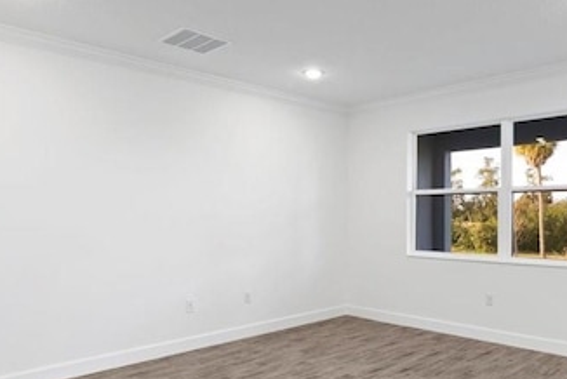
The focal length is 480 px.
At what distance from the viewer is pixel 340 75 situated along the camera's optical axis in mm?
4887

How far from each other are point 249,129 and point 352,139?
1.60 metres

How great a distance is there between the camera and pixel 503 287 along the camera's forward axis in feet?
15.1

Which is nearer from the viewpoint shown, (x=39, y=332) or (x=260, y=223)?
(x=39, y=332)

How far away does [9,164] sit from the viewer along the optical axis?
3.87 metres

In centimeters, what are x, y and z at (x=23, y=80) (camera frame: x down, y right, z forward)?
(-81, -195, 397)

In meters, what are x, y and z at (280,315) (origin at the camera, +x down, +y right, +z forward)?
(1.47, 0.00, 5.48)

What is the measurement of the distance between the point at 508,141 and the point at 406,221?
149cm

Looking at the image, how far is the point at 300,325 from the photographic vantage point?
5.60 metres

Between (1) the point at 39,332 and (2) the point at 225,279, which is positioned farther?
(2) the point at 225,279

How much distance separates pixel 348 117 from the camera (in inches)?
250

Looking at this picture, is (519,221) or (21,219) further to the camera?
(519,221)

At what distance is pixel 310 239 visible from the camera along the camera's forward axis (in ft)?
19.2

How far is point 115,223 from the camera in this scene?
14.3 feet

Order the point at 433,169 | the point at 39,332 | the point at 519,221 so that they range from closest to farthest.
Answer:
the point at 39,332 < the point at 519,221 < the point at 433,169

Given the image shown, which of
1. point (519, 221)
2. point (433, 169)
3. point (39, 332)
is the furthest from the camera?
point (433, 169)

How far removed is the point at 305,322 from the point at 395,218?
5.52ft

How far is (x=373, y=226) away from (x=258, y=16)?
3.26 m

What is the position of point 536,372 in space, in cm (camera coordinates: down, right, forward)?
(153, 212, 367)

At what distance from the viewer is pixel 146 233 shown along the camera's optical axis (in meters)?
4.52

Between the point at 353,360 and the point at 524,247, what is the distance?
2118mm

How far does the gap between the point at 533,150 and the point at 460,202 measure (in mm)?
1006

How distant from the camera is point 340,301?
6.13 m
